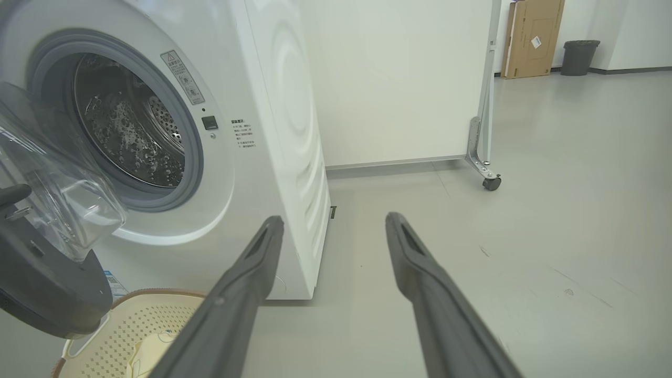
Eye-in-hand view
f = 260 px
Question: Estimate the distance from the camera to the dark bin @ (x=580, y=57).
Answer: Approx. 241.5 cm

Question: Is the cream basket @ (x=111, y=336) less than 25 cm from the camera? Write 1 for yes and 0 for no.
Answer: 0

Question: Quick one: depth of the cardboard box @ (x=533, y=37)?
Answer: Approx. 239.1 cm

Question: Is the white partition panel @ (x=409, y=79) nearer to the camera than the point at (x=107, y=360), or the other way round?
Answer: The point at (x=107, y=360)

Question: Please report the distance between the lens and the point at (x=330, y=220).
Answer: Approx. 93.3 cm

Question: Relative to the point at (x=543, y=114), how far back does the point at (x=538, y=81) sit?
Answer: Approx. 77.9 cm

Question: Which is further into the scene, the point at (x=511, y=237) or the point at (x=60, y=96)?
Answer: The point at (x=511, y=237)

Question: Next, the distance between the point at (x=60, y=96) and the cream basket @ (x=111, y=336).
Answer: Approx. 48.6 cm

